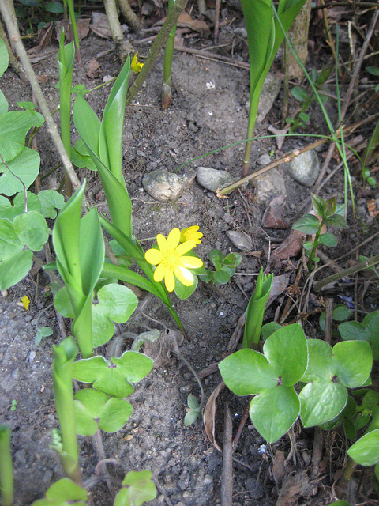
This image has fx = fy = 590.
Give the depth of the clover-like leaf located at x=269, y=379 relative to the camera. Approx. 38.6cm
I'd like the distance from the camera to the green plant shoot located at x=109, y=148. Approx. 38.1cm
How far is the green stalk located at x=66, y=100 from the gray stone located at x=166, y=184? Approx. 11.9cm
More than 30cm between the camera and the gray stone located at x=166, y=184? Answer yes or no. Yes
